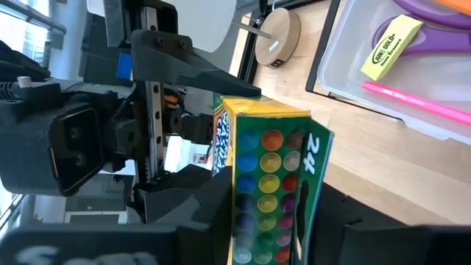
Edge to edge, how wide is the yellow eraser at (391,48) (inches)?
0.8 inches
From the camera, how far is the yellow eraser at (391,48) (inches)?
7.4 inches
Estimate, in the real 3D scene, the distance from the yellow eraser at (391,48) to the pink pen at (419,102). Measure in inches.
1.9 inches
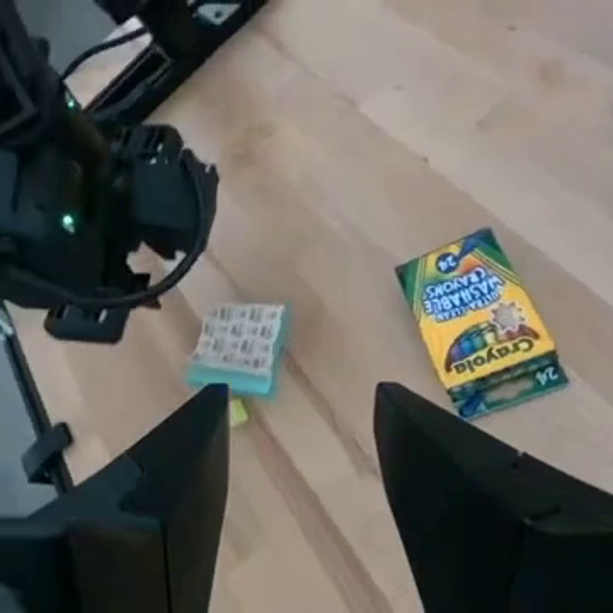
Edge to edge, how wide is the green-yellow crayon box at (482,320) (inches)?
2.8 inches
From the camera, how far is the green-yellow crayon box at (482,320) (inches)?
14.2 inches
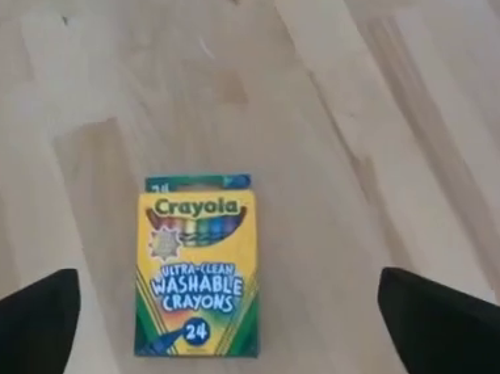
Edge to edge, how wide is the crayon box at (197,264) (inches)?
2.8 inches
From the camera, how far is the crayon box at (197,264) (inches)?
9.8 inches
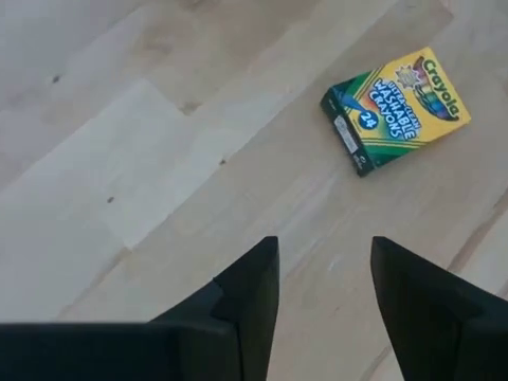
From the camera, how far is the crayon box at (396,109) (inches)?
10.4 inches
